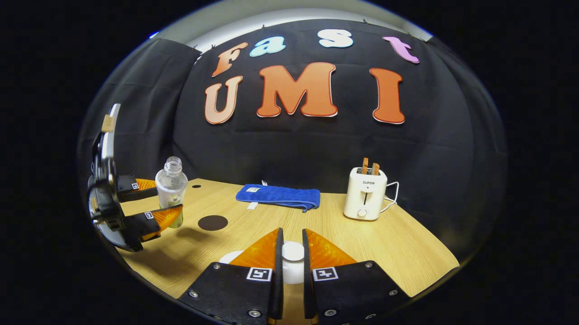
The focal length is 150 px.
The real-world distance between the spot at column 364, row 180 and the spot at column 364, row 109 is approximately 0.340 m.
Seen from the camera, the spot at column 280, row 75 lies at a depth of 0.522 m.
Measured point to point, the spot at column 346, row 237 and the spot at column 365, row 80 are 0.653 m apart.
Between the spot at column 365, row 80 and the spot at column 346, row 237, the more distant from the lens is the spot at column 365, row 80.
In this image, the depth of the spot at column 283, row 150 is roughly 0.645 m.
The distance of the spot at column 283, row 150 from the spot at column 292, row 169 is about 0.107 m.
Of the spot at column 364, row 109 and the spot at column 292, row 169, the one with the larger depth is the spot at column 292, row 169.
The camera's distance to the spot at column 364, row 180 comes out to 0.380 m.
